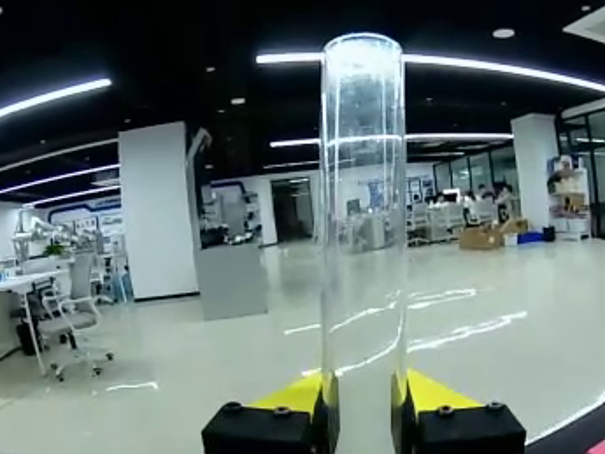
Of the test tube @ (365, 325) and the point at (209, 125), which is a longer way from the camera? the point at (209, 125)
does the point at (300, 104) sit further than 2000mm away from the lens yep
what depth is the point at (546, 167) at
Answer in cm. 539cm
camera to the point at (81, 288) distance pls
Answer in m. 2.59m
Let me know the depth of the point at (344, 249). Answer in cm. 10cm
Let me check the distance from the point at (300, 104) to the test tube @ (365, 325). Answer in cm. 581cm
